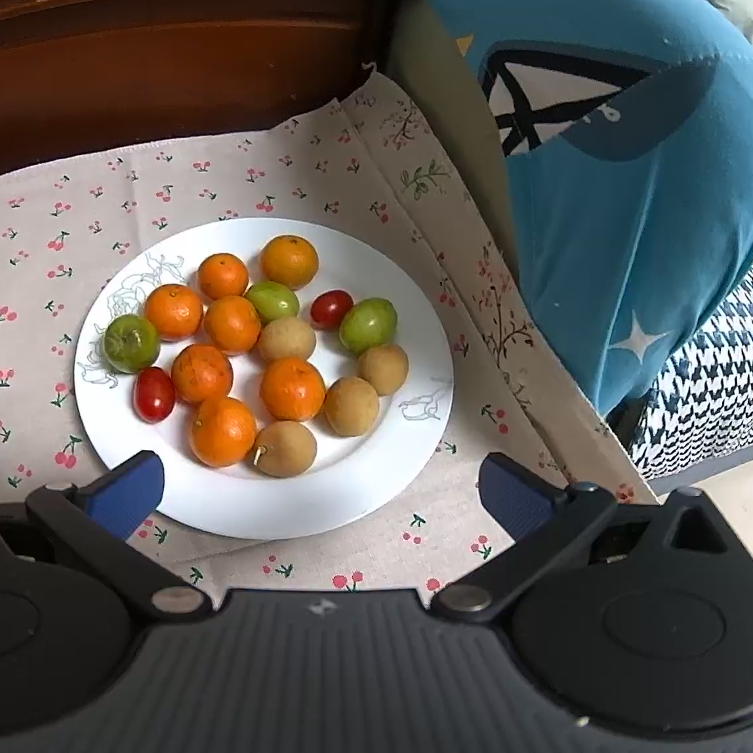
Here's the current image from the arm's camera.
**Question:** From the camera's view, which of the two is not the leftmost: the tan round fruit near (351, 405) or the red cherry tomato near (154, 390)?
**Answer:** the tan round fruit

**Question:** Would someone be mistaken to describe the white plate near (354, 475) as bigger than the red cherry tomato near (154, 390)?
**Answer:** no

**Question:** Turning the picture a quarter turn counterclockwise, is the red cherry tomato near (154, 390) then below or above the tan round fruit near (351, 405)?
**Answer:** below

